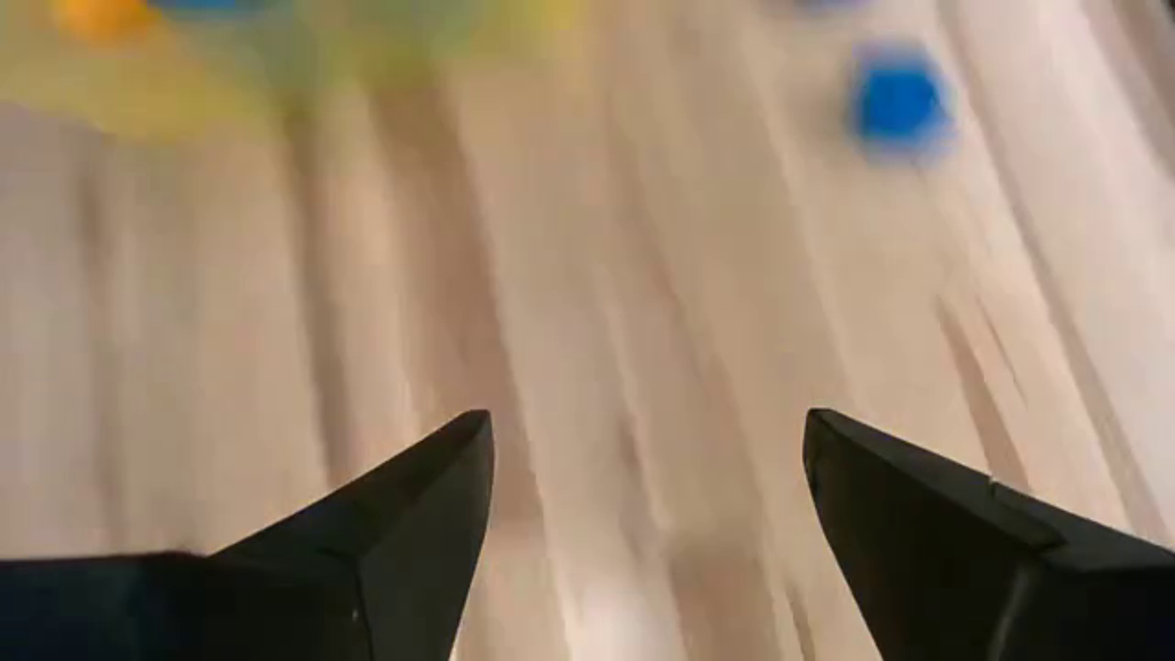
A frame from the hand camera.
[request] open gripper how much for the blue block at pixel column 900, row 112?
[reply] Maybe 4 centimeters.
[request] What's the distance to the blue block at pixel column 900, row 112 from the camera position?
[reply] It's about 25 centimeters away.
